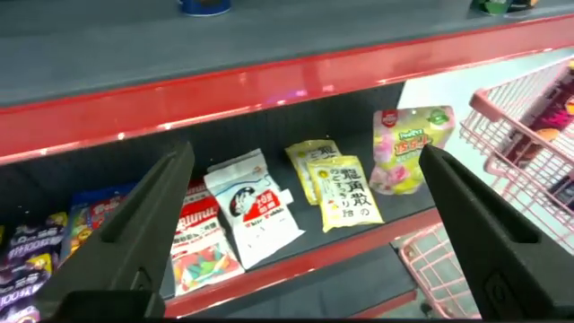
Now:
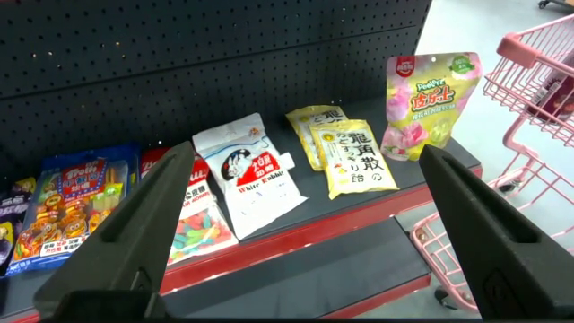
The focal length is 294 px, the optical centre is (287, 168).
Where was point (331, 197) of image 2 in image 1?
[325, 231]
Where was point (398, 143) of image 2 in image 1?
[384, 180]
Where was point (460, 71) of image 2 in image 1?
[437, 122]
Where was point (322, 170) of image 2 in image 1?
[317, 204]
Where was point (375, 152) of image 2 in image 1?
[364, 188]
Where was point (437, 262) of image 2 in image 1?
[422, 278]
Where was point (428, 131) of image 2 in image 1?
[410, 171]
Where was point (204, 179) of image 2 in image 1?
[214, 216]
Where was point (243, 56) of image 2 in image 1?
hidden
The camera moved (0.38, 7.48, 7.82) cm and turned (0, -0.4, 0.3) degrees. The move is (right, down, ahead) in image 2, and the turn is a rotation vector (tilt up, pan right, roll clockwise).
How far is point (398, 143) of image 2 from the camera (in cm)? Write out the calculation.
In image 1: (384, 180)
Lens distortion: small
Corrected for the turn = (384, 180) rotated by (0, 0.4, -0.3) degrees = (386, 180)
Disparity in y = 180 − 143 = 37 px
Pixels from centre = 180 − 168 = 12 px
Depth = (focal length × move down − pixels from centre × move ahead) / disparity = (294 × 7.48 − 12 × 7.82) / 37 = (2199.12 − 93.84) / 37 = 2105.28 / 37 = 56.9 cm
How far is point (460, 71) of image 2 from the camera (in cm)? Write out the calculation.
In image 1: (437, 122)
Lens distortion: small
Corrected for the turn = (437, 122) rotated by (0, 0.4, -0.3) degrees = (439, 121)
Disparity in y = 121 − 71 = 50 px
Pixels from centre = 121 − 168 = -47 px
Depth = (focal length × move down − pixels from centre × move ahead) / disparity = (294 × 7.48 − (-47) × 7.82) / 50 = (2199.12 − (-367.54)) / 50 = 2566.66 / 50 = 51.3 cm
